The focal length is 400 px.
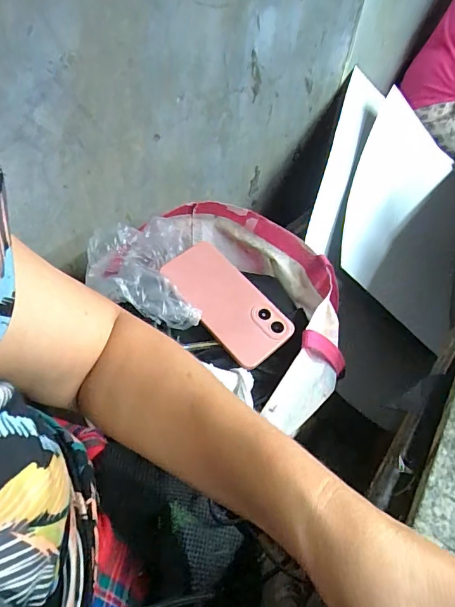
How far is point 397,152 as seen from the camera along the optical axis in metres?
0.881

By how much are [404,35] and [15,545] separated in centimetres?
126.4

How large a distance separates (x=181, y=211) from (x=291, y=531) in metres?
0.441

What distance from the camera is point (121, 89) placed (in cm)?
51.7

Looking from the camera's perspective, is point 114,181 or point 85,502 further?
point 114,181

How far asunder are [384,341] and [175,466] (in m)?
0.559

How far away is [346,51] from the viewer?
2.731ft

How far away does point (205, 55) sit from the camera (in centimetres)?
56.0

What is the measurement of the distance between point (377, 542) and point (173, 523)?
0.798ft

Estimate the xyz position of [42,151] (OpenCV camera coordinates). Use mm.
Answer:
(-221, -181, 479)

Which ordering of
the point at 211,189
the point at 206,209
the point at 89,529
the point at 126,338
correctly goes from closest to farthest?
the point at 126,338 → the point at 89,529 → the point at 206,209 → the point at 211,189

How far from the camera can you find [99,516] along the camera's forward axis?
0.347 metres

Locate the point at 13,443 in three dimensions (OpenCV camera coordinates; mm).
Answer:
(-111, 73, 209)

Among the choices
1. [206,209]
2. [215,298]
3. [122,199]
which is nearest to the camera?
[215,298]

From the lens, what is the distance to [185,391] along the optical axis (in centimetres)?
24.7

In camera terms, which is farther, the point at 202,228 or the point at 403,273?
the point at 403,273

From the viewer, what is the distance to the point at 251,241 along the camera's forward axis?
1.824 ft

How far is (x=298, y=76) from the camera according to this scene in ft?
2.654

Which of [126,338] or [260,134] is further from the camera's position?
[260,134]

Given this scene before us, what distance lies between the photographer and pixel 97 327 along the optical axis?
27.7cm

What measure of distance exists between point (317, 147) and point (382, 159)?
150 millimetres

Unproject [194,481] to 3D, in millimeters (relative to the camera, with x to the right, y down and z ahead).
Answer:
(-20, 107, 241)

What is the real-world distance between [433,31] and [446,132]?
270 millimetres
